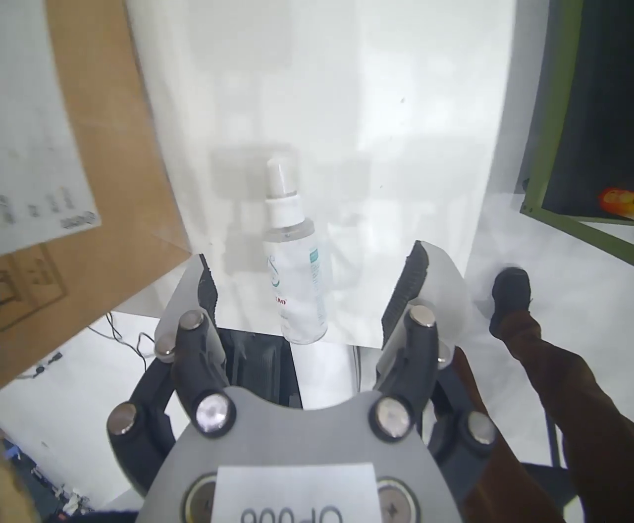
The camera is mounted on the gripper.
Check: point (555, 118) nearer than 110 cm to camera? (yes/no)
yes

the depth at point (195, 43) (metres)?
0.154 m

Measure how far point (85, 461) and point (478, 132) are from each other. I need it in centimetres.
364.6 cm

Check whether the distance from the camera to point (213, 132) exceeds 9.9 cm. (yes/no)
yes

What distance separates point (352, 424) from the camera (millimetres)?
55 mm

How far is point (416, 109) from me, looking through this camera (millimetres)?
143 mm

